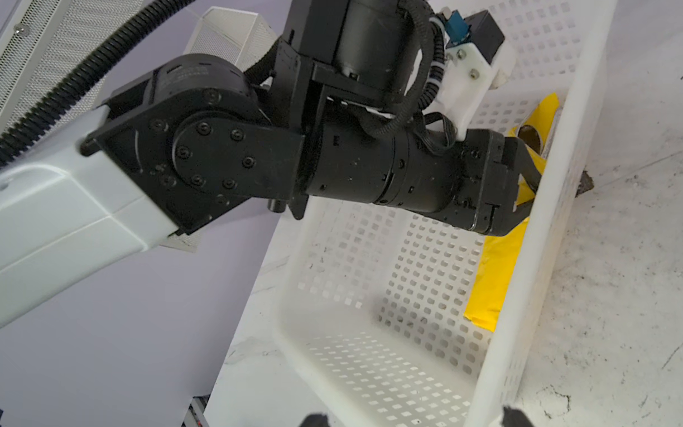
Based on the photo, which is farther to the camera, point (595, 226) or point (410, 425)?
point (595, 226)

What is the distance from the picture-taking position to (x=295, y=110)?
185 mm

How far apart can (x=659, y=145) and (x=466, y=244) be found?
0.180m

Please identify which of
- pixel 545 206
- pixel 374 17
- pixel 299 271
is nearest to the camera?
pixel 374 17

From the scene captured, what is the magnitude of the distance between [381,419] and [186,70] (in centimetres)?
22.1

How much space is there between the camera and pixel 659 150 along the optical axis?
0.246 metres

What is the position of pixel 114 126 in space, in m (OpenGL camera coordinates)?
(-0.090, 0.033, -0.173)

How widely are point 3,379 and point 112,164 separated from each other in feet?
1.995

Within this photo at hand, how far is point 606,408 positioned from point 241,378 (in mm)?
528

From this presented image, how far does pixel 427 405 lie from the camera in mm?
277

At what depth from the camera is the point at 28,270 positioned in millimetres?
196

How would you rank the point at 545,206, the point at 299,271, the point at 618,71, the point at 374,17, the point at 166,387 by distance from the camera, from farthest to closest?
the point at 166,387 → the point at 299,271 → the point at 618,71 → the point at 545,206 → the point at 374,17

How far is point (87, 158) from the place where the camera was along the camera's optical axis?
0.176 meters

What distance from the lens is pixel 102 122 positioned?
0.187 metres

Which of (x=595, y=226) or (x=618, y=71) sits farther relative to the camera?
(x=618, y=71)

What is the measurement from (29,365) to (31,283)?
1.766ft

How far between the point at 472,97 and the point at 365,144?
0.088 metres

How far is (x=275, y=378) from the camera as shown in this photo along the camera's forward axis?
0.549 metres

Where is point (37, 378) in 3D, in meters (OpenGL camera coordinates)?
(-0.423, -0.221, -0.626)

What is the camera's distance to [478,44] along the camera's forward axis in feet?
0.779

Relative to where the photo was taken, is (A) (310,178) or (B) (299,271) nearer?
(A) (310,178)

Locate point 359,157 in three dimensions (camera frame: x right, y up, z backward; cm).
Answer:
(1.2, 3.0, -21.5)

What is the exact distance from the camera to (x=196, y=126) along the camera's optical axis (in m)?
0.175
